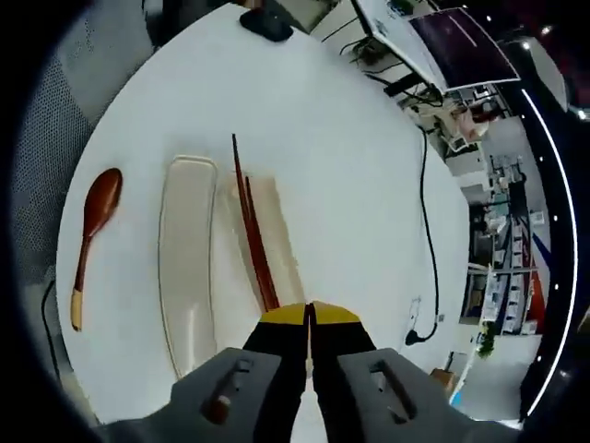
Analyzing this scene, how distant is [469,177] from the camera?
240.2cm

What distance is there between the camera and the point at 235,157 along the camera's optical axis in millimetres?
183

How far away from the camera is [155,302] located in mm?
128

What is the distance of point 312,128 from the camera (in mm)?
250

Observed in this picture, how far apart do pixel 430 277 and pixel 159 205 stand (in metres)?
0.53

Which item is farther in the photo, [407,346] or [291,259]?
[407,346]

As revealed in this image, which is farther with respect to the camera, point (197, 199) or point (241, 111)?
point (241, 111)

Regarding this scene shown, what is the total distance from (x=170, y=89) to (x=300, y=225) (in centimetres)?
23.2

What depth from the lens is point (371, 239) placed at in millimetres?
280

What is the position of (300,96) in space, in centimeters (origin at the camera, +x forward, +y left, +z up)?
(24.8, 0.6, 17.5)

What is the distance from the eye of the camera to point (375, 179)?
305 millimetres

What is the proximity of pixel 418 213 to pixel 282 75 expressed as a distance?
0.38 meters

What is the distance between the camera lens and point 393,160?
34.7 cm

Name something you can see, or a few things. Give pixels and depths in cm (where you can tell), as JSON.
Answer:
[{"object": "brown wooden spoon", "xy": [90, 235]}, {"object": "pale cutlery case", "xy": [277, 231], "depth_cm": 19.9}, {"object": "dark computer mouse", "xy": [265, 22]}, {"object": "grey mesh chair", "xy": [51, 138]}]

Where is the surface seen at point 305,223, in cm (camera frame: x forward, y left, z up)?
(22.3, -0.1, -0.9)

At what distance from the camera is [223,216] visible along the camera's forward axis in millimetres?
177

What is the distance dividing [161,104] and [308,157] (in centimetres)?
19.5
